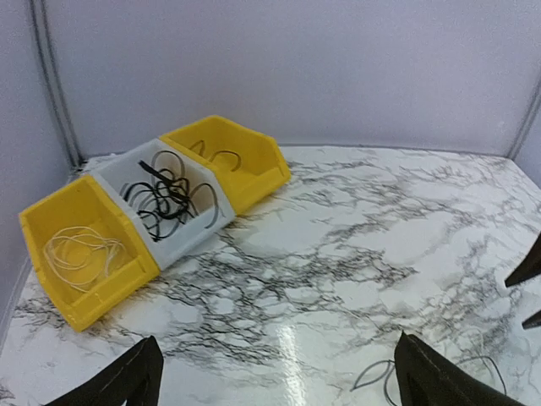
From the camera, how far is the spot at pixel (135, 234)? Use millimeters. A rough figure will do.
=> Approximately 283mm.
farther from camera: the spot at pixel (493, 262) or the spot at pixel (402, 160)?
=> The spot at pixel (402, 160).
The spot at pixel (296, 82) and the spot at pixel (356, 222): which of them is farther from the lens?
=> The spot at pixel (296, 82).
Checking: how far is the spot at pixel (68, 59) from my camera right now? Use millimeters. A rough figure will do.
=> Approximately 397mm.
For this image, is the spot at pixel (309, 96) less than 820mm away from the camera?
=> Yes.
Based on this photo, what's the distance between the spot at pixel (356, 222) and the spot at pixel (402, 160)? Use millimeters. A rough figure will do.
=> Approximately 245mm.
